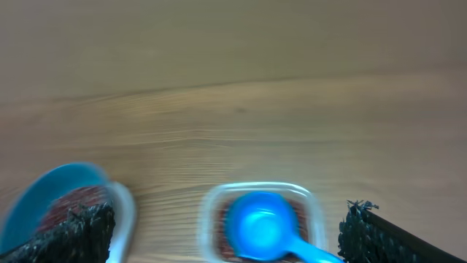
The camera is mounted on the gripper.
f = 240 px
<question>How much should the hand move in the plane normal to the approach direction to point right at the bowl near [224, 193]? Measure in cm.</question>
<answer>The in-plane displacement from the gripper axis to the bowl near [224, 193] amounts to 1.2 centimeters to the left and 16.0 centimeters down.</answer>
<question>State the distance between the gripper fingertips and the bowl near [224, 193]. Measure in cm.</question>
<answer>I'd put it at 26.4 centimeters.</answer>
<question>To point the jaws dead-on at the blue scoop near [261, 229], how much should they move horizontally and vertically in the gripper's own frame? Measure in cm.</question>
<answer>Move the gripper 4.2 centimeters to the right and 19.8 centimeters down.</answer>
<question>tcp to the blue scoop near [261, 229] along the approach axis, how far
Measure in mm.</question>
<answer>178 millimeters along the approach axis.</answer>
